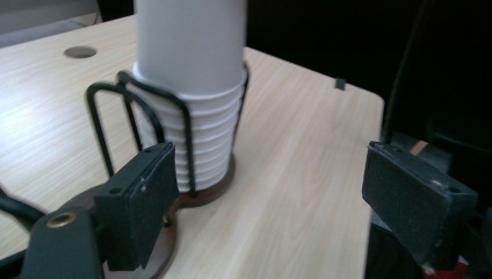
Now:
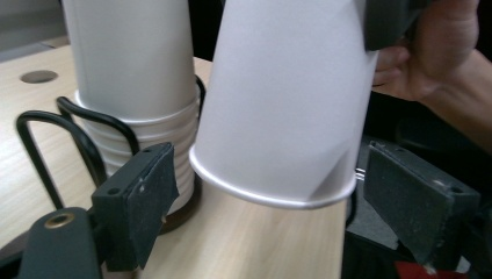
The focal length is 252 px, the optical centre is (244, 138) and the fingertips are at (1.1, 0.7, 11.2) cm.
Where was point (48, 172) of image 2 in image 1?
[104, 136]
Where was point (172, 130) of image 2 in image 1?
[221, 108]
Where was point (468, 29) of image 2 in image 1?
out of view
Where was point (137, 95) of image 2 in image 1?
[195, 72]
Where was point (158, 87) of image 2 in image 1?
[214, 66]
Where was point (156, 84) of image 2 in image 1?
[212, 63]
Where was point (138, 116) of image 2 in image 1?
[194, 92]
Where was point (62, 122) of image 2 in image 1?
[128, 95]
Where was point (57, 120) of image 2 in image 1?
[124, 93]
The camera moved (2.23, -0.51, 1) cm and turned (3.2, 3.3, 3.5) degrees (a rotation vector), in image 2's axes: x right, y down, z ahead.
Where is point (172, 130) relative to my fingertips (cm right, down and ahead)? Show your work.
Match in image 1: (221, 108)
Lens distortion: small
Without the rotation = (221, 108) rotated by (-3.2, -3.3, -3.5) degrees = (205, 124)
Shift in x = 205 - 172 = 33 px
Pixels from centre = 205 - 244 = -39 px
Depth = (focal length * move right - pixels from centre * move ahead) / shift = (252 * 2.23 - (-39) * 1) / 33 = (561.96 - (-39)) / 33 = 600.96 / 33 = 18.2 cm
Right of the camera = (x - centre x) * depth / focal length = (172 - 244) * 18.2 / 252 = -5.2 cm
Down from the camera = (y - centre y) * depth / focal length = (130 - 138) * 18.2 / 252 = -0.6 cm
From the fingertips = (right, down, depth) - fingertips = (-5.2, -0.6, 18.2) - (1.1, 0.7, 11.2) = (-6.3, -1.3, 7.0) cm
Is that point where the fingertips would close? no
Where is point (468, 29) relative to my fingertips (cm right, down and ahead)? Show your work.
Match in image 1: out of view, so can't triangulate
Estimated depth: about 14.9 cm
Right of the camera = (x - centre x) * depth / focal length = (468 - 244) * 14.9 / 252 = 13.2 cm
Down from the camera = (y - centre y) * depth / focal length = (29 - 138) * 14.9 / 252 = -6.4 cm
From the fingertips = (right, down, depth) - fingertips = (13.2, -6.4, 14.9) - (1.1, 0.7, 11.2) = (12.1, -7.1, 3.7) cm
Is that point where the fingertips would close? no
